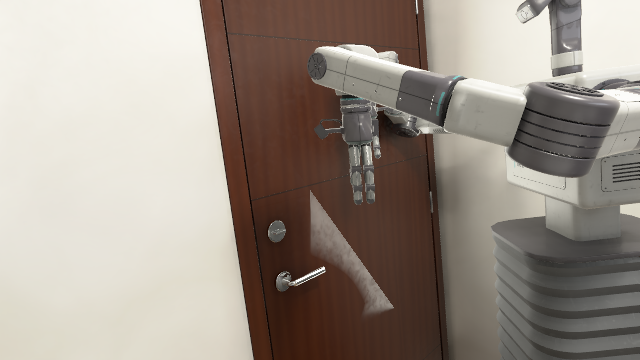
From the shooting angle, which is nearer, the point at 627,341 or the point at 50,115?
the point at 50,115

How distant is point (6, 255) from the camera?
0.67 m

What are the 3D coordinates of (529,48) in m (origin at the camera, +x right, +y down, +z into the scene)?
(0.710, -0.446, 1.318)

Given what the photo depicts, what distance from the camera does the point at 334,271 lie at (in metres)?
1.24

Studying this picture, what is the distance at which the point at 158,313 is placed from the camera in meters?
0.85

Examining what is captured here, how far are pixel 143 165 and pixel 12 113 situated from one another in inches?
9.24

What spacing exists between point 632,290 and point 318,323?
793mm

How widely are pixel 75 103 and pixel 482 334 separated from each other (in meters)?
1.66

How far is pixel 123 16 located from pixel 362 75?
528 millimetres

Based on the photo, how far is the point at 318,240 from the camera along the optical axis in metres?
1.19

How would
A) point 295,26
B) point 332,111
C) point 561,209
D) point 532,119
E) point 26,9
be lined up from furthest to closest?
1. point 332,111
2. point 295,26
3. point 561,209
4. point 26,9
5. point 532,119

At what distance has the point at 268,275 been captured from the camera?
1059 millimetres

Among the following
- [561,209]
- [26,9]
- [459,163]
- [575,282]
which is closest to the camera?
[26,9]

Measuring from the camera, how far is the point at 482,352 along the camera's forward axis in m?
1.66

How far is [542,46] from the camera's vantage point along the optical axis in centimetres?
129.0

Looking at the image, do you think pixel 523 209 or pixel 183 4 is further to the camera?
pixel 523 209

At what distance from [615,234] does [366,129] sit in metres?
0.66

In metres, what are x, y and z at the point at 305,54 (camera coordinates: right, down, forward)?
(-0.042, -0.365, 1.132)

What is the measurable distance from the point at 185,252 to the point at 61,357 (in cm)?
29.3

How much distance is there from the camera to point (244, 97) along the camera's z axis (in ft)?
3.26

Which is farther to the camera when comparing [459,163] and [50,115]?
[459,163]

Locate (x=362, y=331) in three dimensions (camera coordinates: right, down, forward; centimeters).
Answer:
(14.7, 52.4, 134.4)

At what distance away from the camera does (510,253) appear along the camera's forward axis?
38.64 inches
